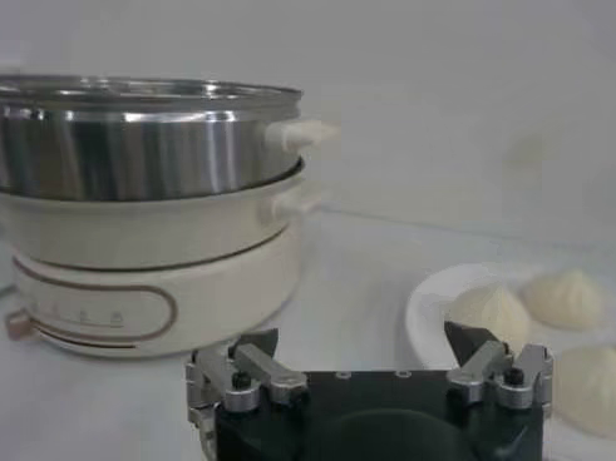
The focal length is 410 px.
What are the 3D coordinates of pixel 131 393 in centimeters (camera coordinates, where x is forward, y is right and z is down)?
(34.4, -14.2, 13.3)

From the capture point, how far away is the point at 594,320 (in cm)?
41.5

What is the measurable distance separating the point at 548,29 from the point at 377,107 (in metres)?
0.264

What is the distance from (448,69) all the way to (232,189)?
0.433 m

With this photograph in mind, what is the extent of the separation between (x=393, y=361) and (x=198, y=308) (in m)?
0.180

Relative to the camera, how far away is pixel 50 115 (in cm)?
28.7

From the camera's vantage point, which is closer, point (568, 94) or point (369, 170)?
point (568, 94)

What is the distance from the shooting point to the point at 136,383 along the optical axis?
13.94 inches

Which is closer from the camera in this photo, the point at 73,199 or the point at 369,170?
the point at 73,199

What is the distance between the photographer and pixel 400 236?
0.651m

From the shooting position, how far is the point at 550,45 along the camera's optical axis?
54.3cm

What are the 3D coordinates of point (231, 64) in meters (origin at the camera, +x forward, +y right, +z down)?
(0.740, -0.132, -0.290)

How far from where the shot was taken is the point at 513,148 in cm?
60.5

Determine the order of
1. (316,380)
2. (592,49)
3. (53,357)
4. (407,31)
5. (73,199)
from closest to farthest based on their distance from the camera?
(316,380) < (73,199) < (53,357) < (592,49) < (407,31)

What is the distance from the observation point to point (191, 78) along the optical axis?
772 mm

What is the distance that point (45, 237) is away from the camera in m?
0.326

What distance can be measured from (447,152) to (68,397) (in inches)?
22.56

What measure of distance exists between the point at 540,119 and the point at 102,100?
0.563 m

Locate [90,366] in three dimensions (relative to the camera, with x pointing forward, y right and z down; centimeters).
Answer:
(37.4, -18.8, 11.9)

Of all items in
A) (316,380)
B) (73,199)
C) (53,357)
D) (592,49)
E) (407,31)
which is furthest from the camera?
(407,31)

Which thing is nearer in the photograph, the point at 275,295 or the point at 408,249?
the point at 275,295

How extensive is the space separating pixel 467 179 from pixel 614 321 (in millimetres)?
299

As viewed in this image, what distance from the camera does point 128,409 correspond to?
1.077ft
